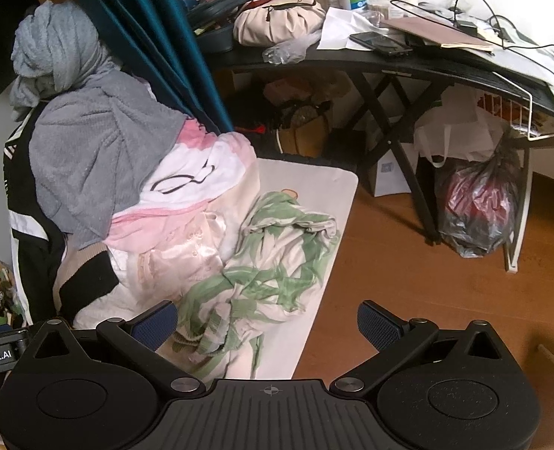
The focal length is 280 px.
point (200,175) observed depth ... 57 centimeters.
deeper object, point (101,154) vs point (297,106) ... Point (297,106).
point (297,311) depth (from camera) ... 41 centimeters.
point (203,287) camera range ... 40 centimeters.
